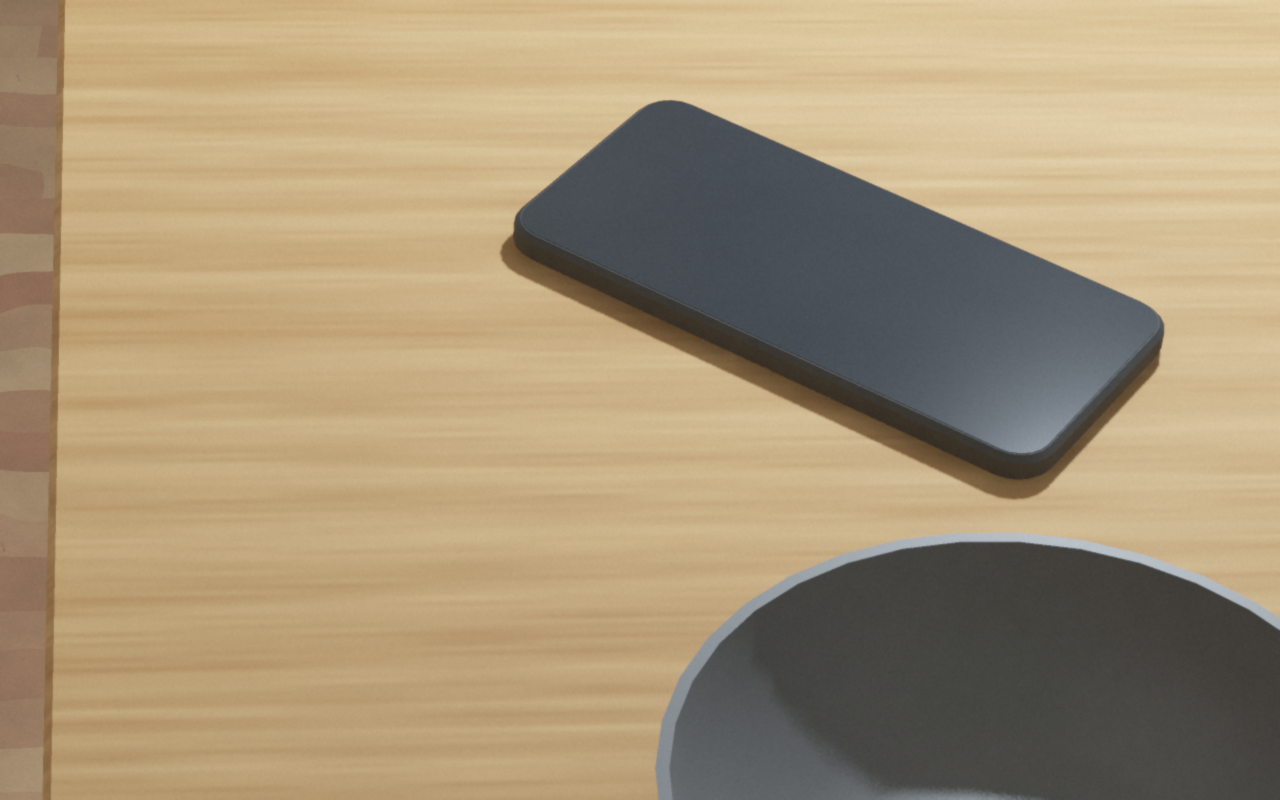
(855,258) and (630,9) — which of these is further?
(630,9)

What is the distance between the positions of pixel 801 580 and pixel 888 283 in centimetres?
15.9

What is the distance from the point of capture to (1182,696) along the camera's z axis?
0.934 meters

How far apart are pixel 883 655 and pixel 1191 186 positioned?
236 mm

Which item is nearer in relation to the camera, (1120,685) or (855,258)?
(1120,685)

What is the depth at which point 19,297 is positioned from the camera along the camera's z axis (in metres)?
2.041

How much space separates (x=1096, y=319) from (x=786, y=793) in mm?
199

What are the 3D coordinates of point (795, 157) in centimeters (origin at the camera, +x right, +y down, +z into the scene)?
(4.1, -6.5, 110.4)

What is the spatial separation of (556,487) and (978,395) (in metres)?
0.110

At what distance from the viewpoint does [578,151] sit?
111.3 centimetres

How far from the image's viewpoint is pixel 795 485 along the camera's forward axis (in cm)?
101.4

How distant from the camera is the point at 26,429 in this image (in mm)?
1965

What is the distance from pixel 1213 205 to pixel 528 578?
0.242 meters

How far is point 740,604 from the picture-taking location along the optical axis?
979mm

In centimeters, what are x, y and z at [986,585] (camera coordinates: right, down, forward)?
(7.9, 4.2, 94.1)

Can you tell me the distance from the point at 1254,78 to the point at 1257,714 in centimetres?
28.7

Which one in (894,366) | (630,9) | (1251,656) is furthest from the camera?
(630,9)

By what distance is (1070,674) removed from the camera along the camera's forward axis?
941mm

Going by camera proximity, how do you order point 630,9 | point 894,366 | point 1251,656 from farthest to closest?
point 630,9
point 894,366
point 1251,656

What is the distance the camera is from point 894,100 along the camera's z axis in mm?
1141

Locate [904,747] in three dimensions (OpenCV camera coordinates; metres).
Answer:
(0.060, 0.078, 0.934)

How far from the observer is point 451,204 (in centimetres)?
109.2

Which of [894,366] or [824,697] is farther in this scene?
[894,366]
